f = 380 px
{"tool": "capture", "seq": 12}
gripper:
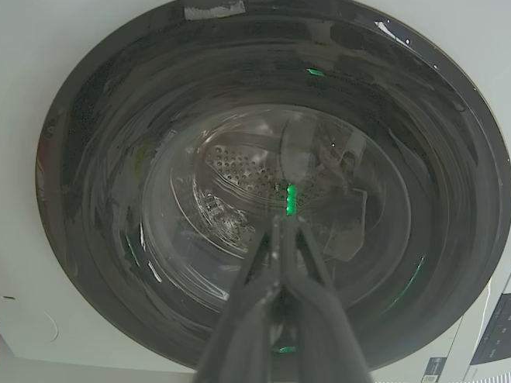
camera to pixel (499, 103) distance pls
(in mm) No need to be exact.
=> 336
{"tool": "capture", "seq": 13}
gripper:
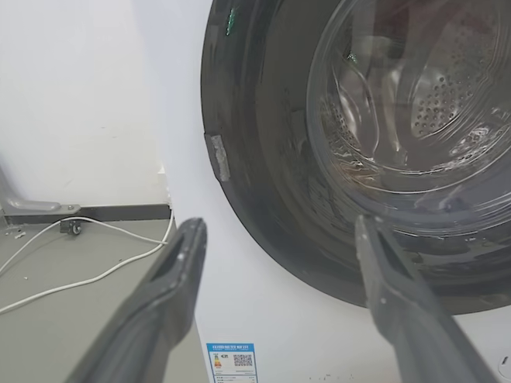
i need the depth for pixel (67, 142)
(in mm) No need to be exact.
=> 1088
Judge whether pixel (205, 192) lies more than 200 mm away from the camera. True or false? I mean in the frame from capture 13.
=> true
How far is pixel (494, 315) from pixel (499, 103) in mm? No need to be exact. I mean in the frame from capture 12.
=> 335
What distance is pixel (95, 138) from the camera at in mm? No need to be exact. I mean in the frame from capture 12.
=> 378
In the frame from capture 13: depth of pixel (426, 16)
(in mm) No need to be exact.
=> 366
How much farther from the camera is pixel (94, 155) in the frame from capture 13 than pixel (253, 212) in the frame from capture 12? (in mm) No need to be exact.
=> 617
